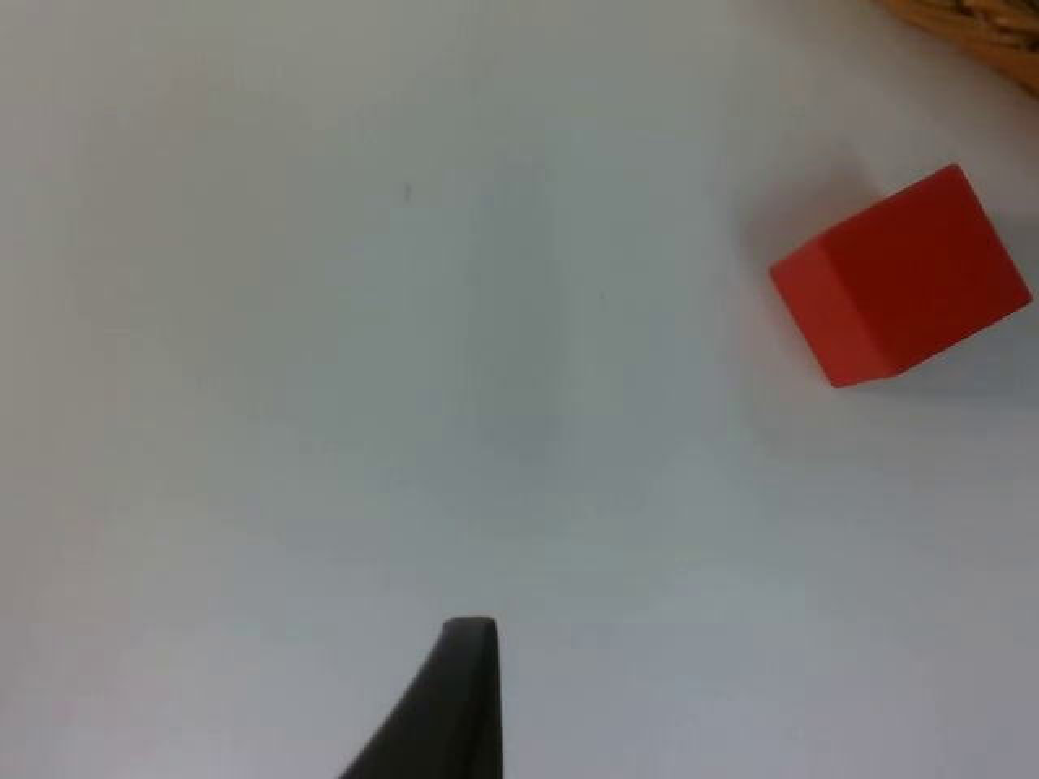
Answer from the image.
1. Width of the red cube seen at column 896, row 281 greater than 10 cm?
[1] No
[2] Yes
1
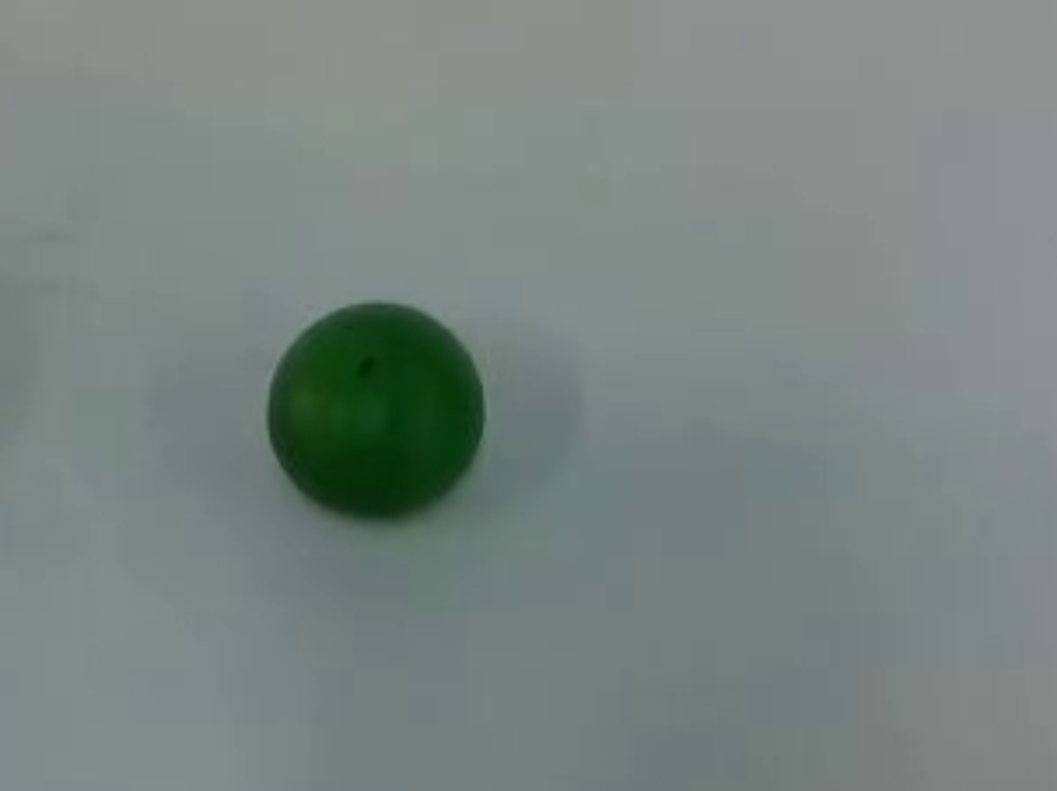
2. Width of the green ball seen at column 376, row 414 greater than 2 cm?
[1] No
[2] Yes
2
